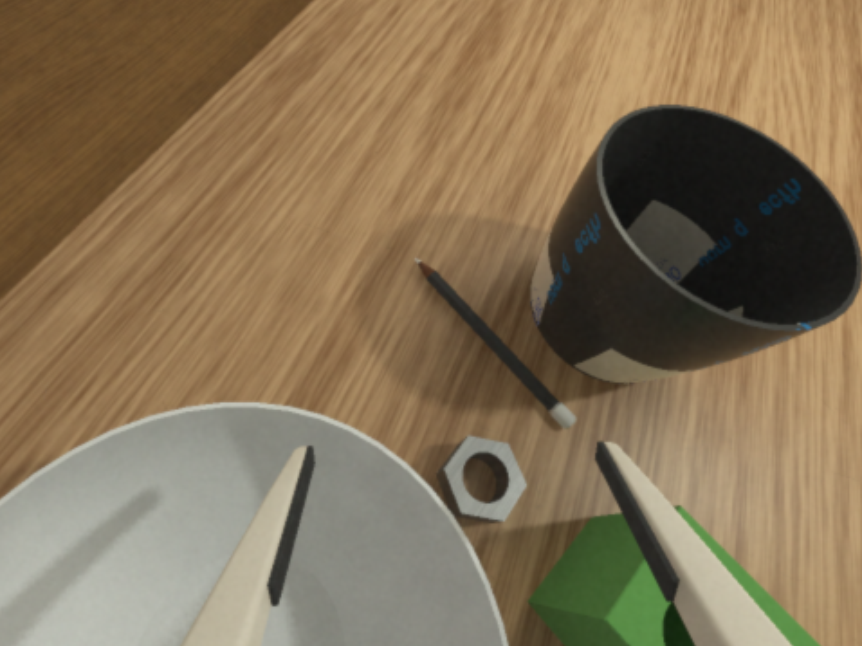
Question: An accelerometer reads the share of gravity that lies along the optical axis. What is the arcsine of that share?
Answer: About 62°.

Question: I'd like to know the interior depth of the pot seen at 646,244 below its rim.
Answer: About 94 millimeters.

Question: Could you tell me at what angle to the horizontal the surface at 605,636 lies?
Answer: About 89°.

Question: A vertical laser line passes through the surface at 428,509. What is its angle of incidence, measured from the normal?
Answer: About 84°.

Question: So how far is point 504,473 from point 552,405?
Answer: About 45 millimeters.

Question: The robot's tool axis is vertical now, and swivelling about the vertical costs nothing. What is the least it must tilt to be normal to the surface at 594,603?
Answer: About 90°.

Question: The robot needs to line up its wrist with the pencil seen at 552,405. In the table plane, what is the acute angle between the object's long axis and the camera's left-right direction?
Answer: About 48°.

